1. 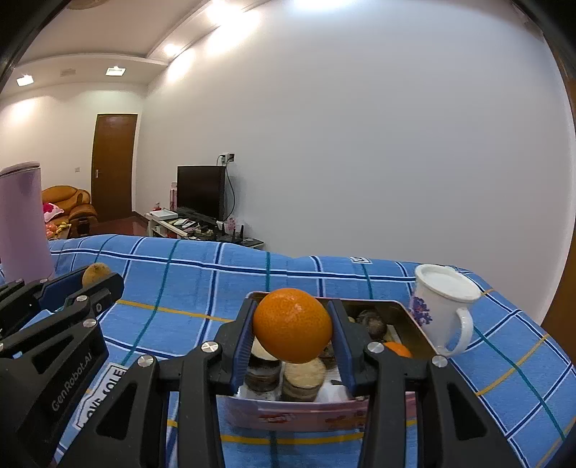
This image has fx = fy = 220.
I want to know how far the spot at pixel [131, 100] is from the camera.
267.2 cm

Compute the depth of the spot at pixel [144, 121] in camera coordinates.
283.6 cm

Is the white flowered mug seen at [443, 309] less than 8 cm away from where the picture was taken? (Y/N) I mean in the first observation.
N

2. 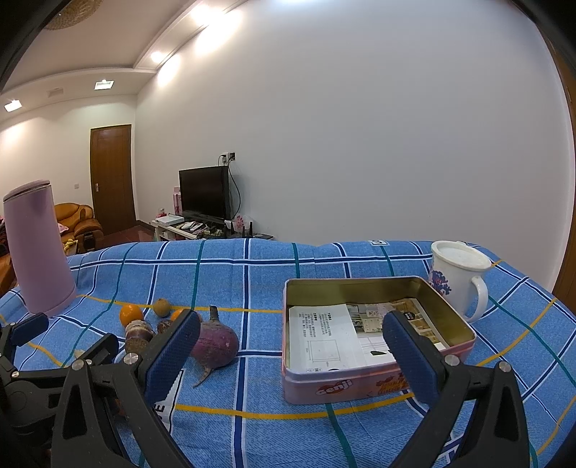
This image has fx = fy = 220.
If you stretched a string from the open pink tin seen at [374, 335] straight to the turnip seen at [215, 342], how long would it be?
18.4 cm

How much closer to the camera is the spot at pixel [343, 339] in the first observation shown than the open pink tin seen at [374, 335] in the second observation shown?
15.7 cm

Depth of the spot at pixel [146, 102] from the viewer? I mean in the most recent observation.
255.7 cm

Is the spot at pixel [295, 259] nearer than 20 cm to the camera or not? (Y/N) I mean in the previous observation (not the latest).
N

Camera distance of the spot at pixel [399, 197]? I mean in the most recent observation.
109.3 cm

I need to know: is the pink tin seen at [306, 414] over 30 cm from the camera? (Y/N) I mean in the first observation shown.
N

